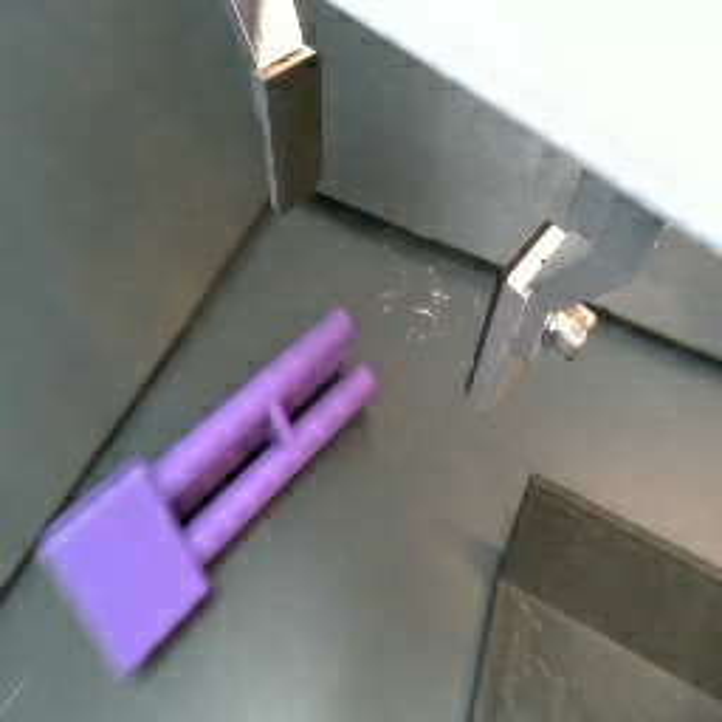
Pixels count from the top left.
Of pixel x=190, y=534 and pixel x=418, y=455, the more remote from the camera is pixel x=418, y=455.
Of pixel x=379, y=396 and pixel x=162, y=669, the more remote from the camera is pixel x=379, y=396.
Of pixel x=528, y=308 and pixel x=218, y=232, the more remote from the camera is pixel x=218, y=232.
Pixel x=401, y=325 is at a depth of 28.1 centimeters.
